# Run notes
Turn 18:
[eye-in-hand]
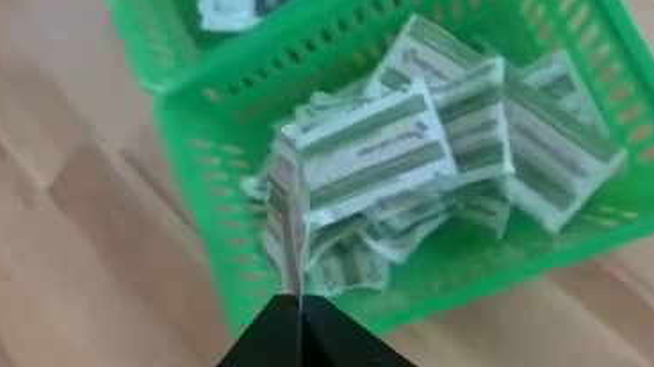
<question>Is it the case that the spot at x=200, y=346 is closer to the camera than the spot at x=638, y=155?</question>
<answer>no</answer>
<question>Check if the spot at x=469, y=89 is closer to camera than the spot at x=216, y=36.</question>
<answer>yes</answer>
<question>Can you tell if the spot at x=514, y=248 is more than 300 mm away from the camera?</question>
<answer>no</answer>
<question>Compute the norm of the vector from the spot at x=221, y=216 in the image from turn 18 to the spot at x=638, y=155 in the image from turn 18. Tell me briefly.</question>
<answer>Roughly 140 mm in a straight line.</answer>
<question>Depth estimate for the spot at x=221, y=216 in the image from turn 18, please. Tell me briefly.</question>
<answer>Roughly 215 mm.</answer>
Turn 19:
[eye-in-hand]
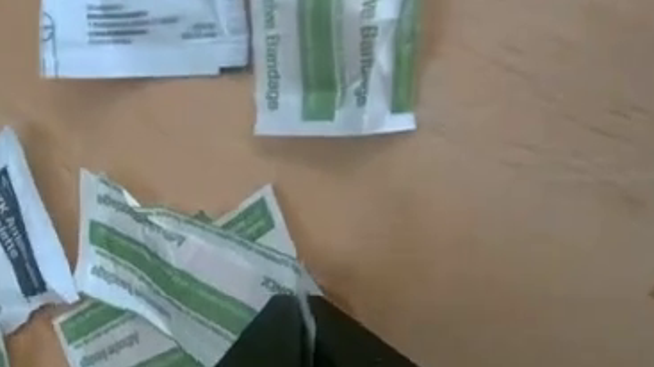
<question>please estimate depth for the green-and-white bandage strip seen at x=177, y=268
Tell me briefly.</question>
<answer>The depth is 125 mm.</answer>
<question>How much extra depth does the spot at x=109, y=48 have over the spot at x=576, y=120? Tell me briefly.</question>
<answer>Depth difference is 37 mm.</answer>
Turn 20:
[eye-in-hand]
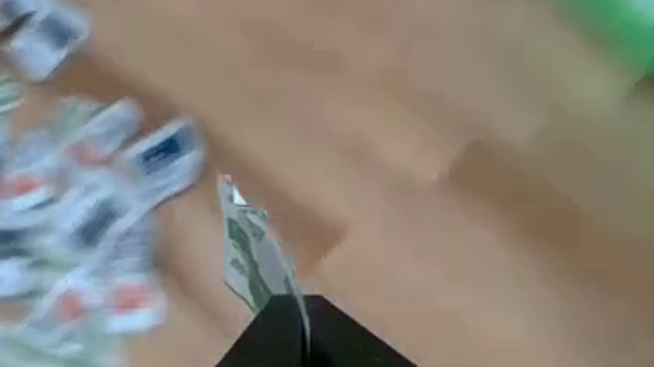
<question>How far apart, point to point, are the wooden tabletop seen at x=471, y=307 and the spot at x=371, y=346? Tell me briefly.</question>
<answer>Straight line: 205 mm.</answer>
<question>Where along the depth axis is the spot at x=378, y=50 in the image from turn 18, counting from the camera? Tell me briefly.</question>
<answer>243 mm, roughly.</answer>
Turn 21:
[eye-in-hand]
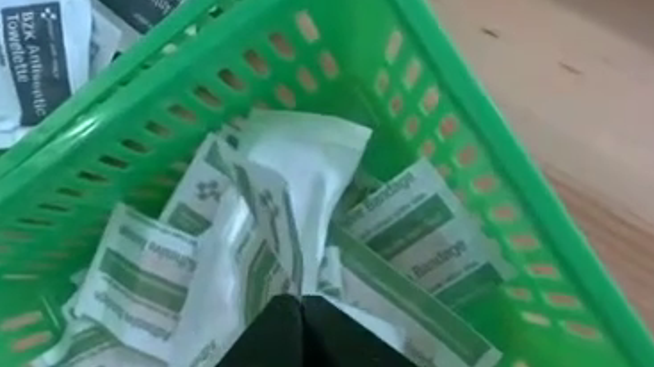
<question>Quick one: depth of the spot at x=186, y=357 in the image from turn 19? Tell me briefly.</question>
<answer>Estimated at 129 mm.</answer>
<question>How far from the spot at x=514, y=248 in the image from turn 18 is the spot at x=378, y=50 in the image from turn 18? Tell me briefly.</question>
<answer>94 mm or so.</answer>
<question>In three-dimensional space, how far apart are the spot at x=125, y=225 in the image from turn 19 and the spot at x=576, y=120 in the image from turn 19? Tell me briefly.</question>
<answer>I get 96 mm.</answer>
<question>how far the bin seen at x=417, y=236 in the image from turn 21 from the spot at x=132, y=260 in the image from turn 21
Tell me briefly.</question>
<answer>About 74 mm.</answer>
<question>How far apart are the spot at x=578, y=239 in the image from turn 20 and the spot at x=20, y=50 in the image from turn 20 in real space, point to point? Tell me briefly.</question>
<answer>The distance is about 400 mm.</answer>
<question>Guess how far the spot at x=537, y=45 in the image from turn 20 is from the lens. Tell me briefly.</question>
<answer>That's 324 mm.</answer>
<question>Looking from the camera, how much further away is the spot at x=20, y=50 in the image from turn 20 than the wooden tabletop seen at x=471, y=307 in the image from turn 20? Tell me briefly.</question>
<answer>The spot at x=20, y=50 in the image from turn 20 sits 148 mm further back.</answer>
